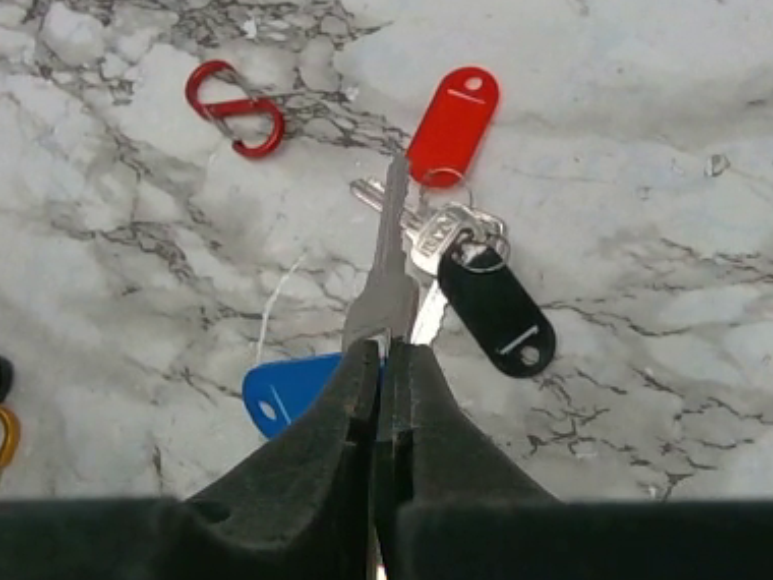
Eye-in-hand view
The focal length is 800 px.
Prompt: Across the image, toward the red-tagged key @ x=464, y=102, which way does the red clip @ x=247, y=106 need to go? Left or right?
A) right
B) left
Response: A

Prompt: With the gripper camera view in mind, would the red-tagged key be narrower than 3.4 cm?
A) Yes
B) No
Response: A

